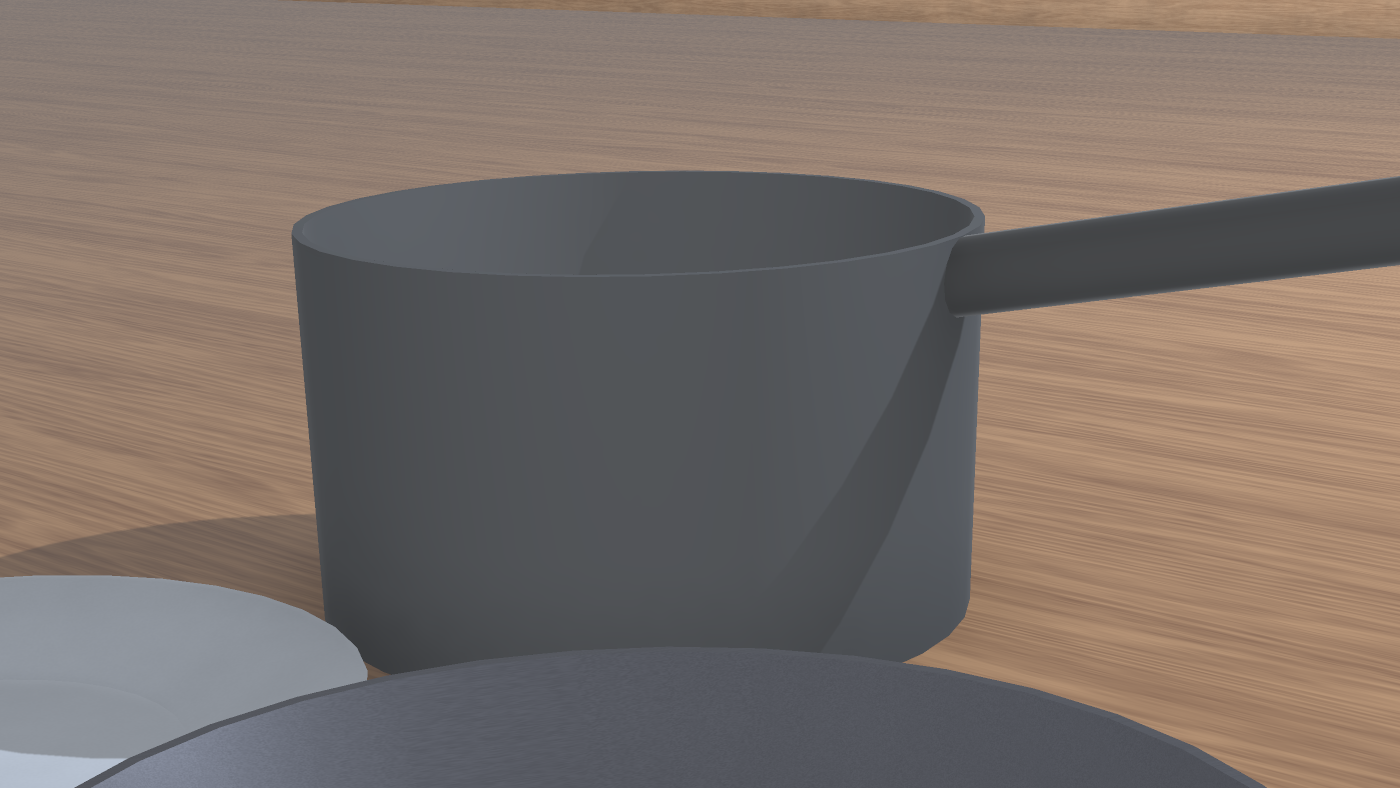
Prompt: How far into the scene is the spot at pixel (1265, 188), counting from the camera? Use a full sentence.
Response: The distance between the lens and the spot at pixel (1265, 188) is 58.0 in.

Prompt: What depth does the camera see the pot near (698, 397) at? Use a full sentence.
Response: From the viewpoint of this photo, the pot near (698, 397) is 21.6 in away.

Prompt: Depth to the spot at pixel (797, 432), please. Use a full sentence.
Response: The spot at pixel (797, 432) sits 22.0 in from the camera.

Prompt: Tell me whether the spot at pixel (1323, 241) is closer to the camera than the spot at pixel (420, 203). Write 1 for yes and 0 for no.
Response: 1

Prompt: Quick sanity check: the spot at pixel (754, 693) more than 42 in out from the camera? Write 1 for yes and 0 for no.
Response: 0

